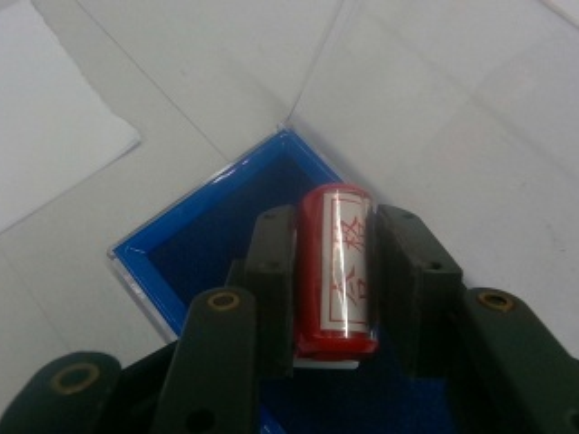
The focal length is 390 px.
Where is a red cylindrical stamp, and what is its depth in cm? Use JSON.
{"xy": [333, 320], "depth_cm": 8.3}
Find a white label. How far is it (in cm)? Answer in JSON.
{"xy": [346, 207], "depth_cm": 9.5}
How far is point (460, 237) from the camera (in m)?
0.167
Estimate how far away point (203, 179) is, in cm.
16.8
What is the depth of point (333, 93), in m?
0.191
